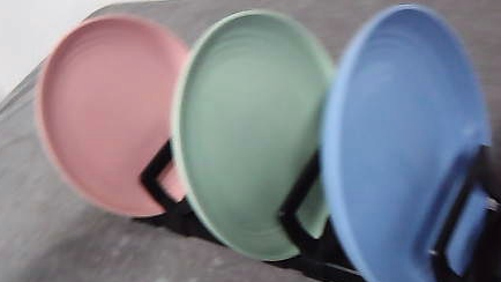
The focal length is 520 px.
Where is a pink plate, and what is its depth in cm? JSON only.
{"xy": [109, 78], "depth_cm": 52.9}
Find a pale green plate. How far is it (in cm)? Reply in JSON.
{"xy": [254, 80], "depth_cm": 43.0}
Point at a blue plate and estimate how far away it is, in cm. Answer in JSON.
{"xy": [406, 126], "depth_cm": 37.7}
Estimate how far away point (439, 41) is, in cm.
37.0
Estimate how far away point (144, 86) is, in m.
0.55
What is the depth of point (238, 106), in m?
0.42
